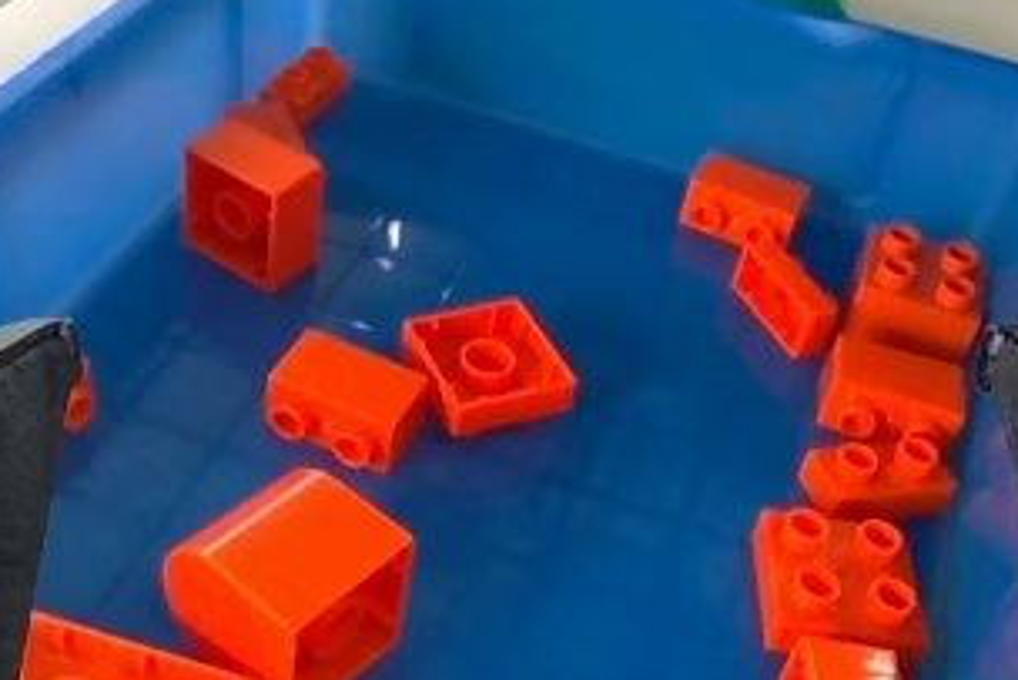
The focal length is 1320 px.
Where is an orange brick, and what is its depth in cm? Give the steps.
Pixel: (289, 587)
Endpoints: (218, 655), (378, 512)
Apparent span = sqrt((378 - 218)^2 + (655 - 512)^2) = 215 px
Actual span: about 3.6 cm
Distance from the camera = focal length * actual span / apparent span = 1320 * 3.6 / 215 = 22.1 cm
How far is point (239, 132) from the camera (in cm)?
31.6
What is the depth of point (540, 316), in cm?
31.8
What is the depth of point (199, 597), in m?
0.22
